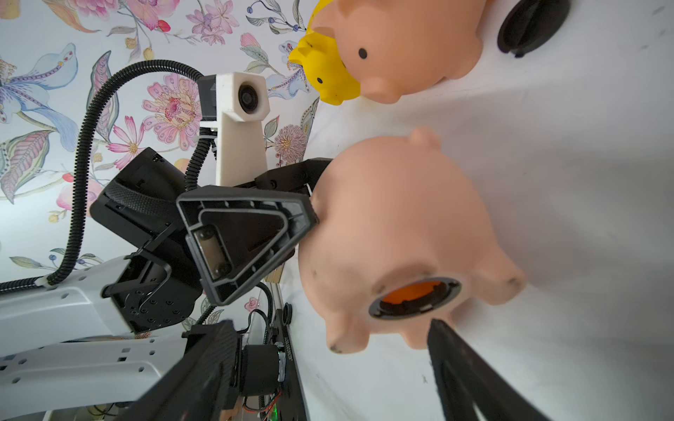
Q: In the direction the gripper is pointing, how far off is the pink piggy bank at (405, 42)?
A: 10.8 cm ahead.
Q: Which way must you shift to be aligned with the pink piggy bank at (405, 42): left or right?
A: For the pink piggy bank at (405, 42), it's right.
